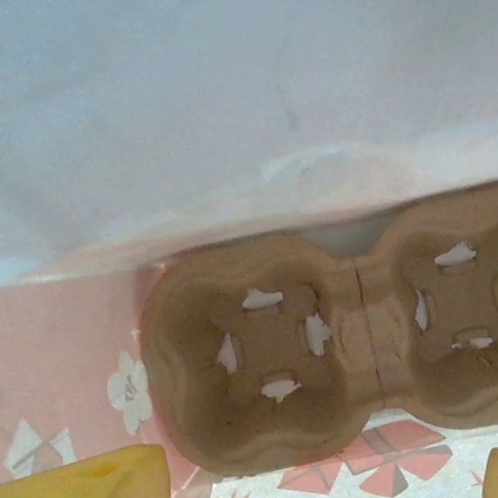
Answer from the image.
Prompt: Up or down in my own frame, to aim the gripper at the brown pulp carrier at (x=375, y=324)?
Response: down

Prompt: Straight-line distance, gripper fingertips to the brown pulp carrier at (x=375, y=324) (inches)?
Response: roughly 5.5in

